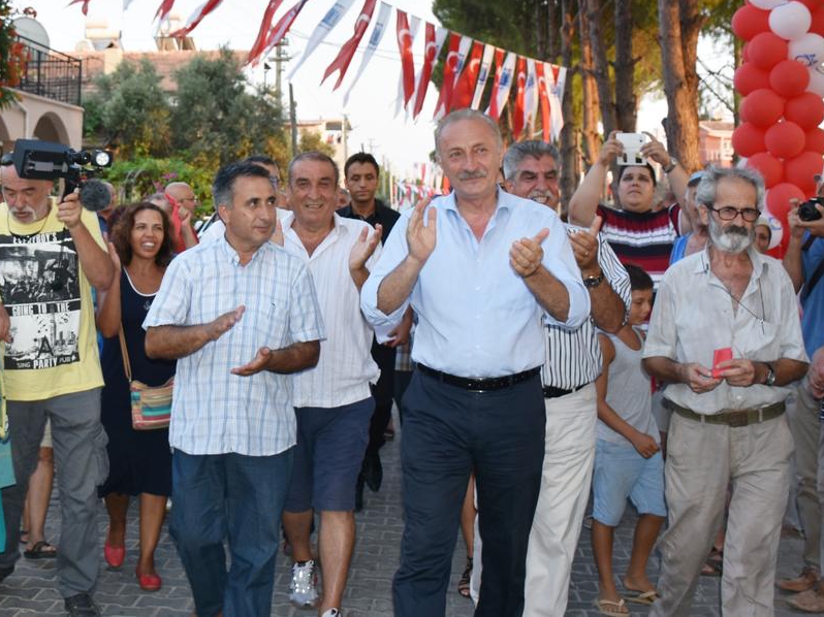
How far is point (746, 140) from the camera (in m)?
9.305
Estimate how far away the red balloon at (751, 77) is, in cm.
939.1
